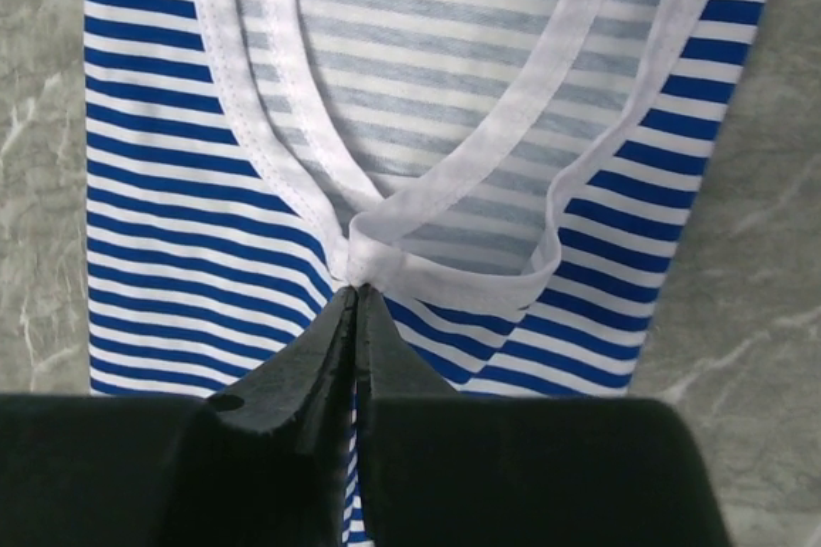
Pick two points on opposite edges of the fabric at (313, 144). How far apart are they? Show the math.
Actual span: about 19.3 cm
Opposite edges: (88, 144), (713, 144)
Apparent span = 713 - 88 = 625 px
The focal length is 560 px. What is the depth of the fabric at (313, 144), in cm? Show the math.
Distance from the camera = focal length * actual span / apparent span = 560 * 19.3 / 625 = 17.3 cm
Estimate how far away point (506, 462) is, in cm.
3.1
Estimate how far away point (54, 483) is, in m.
0.03
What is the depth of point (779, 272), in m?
0.16
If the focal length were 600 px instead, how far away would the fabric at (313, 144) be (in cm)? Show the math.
Distance from the camera = focal length * actual span / apparent span = 600 * 19.3 / 625 = 18.5 cm
